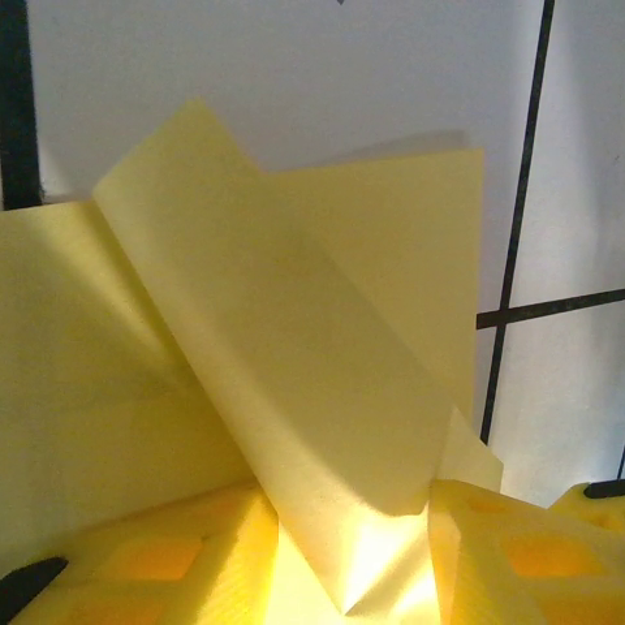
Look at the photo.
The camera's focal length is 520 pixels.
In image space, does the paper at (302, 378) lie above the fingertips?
Yes

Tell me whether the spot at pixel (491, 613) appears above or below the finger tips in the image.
Below

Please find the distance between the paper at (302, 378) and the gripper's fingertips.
Roughly 3.0cm

